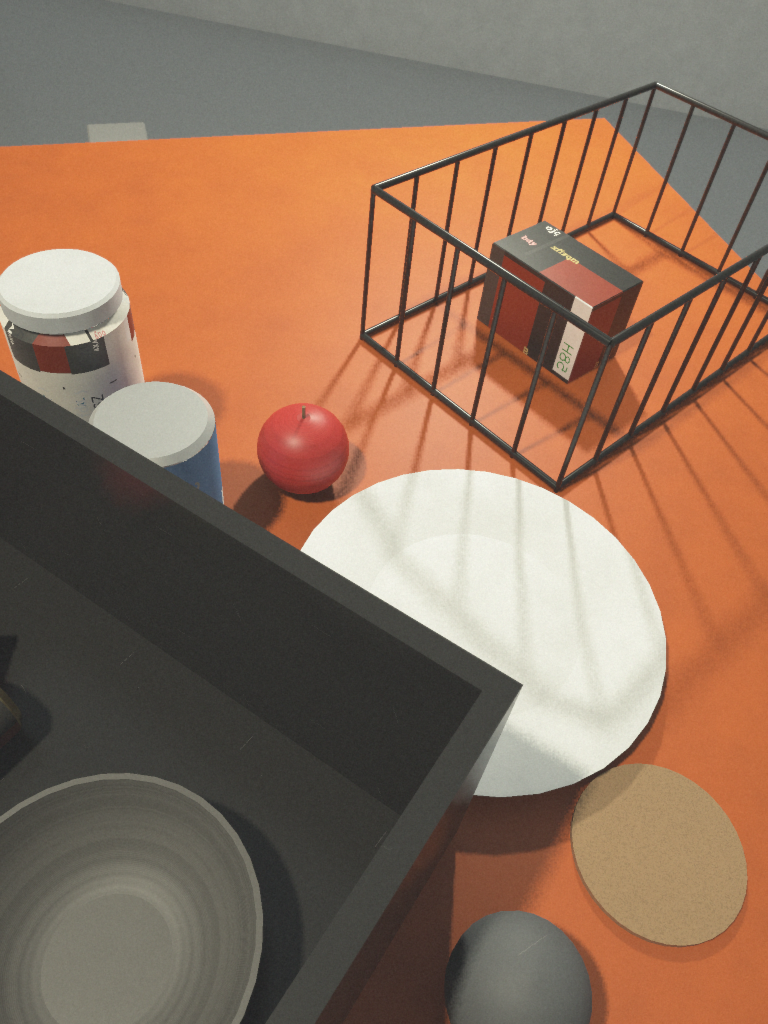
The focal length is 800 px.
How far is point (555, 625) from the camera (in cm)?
53.3
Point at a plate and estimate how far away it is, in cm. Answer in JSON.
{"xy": [514, 609], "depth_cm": 53.9}
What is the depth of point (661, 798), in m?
0.462
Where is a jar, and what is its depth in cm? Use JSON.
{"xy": [69, 328], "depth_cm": 47.6}
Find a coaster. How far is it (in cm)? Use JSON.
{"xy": [658, 855], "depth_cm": 44.1}
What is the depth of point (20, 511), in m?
0.486
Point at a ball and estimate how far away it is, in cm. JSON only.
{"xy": [516, 974], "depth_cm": 34.2}
